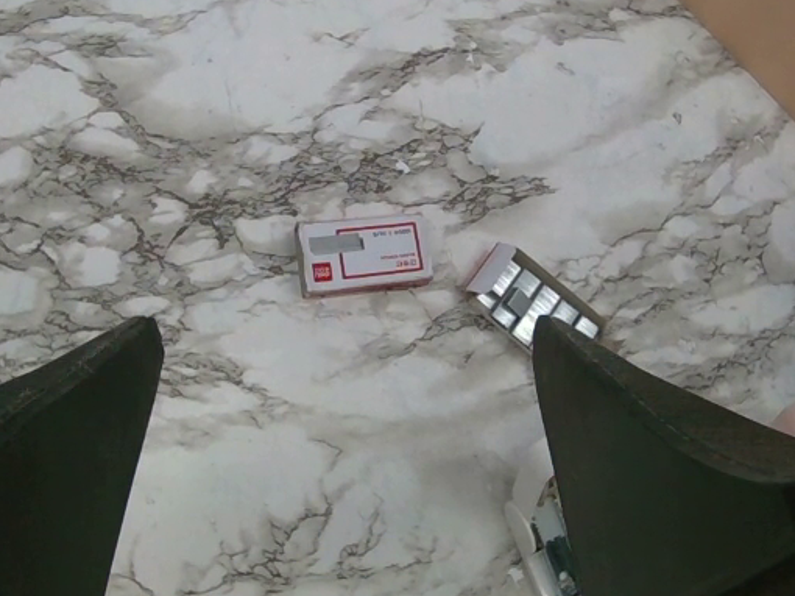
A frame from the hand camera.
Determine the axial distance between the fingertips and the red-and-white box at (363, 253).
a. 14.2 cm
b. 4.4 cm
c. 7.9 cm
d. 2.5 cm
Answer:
a
